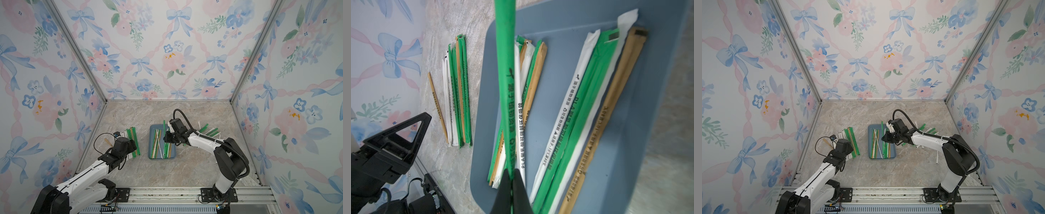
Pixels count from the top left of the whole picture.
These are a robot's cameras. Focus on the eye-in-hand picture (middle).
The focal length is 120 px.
I'd like to know how much farther the surface at column 417, row 89 is than the surface at column 634, row 50 from where the camera is.
(A) 404 mm
(B) 237 mm
A
Compare the depth of the surface at column 535, row 24 and the surface at column 470, row 54; which is closer to the camera?
(A) the surface at column 470, row 54
(B) the surface at column 535, row 24
B
Now determine: the surface at column 556, row 38 or the surface at column 584, row 93, which is farther from the camera?
(A) the surface at column 556, row 38
(B) the surface at column 584, row 93
A
